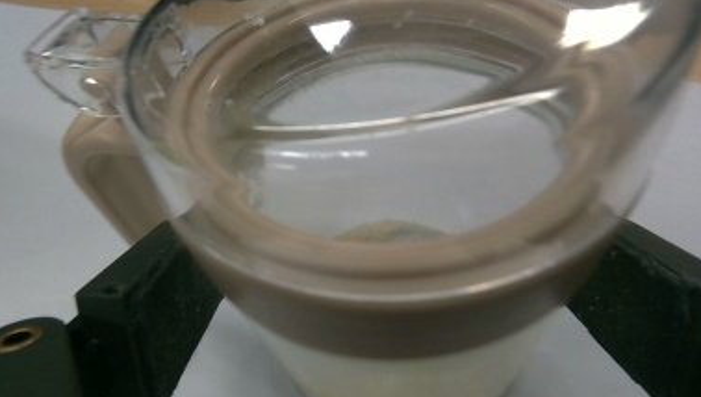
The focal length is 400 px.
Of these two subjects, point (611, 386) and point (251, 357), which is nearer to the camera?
point (611, 386)

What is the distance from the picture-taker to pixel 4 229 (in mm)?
192

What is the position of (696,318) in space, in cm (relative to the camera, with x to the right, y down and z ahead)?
(5.4, 1.9, 6.1)

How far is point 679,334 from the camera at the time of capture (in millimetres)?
63

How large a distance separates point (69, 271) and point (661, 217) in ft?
0.786

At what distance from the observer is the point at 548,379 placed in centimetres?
12.1

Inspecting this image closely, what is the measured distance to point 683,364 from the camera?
2.47 inches

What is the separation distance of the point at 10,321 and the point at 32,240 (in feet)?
0.135

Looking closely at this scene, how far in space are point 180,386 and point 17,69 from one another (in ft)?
0.947

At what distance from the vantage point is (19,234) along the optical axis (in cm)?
18.9

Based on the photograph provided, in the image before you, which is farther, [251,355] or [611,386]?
[251,355]

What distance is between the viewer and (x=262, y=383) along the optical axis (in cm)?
13.2

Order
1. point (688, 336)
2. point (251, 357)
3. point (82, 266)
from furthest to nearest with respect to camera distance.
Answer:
point (82, 266)
point (251, 357)
point (688, 336)

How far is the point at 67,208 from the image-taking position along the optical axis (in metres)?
0.196

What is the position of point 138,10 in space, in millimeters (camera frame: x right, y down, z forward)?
(-190, -168, 365)

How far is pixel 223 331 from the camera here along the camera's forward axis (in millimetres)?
145

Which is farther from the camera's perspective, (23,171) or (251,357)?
(23,171)

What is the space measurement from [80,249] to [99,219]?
0.017m

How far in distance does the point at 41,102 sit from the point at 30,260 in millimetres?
134

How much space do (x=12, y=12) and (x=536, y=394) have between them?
494 millimetres

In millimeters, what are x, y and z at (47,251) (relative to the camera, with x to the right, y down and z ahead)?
(-135, 24, 180)

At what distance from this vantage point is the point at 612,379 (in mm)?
118

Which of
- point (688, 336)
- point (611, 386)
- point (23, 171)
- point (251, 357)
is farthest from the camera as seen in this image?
point (23, 171)
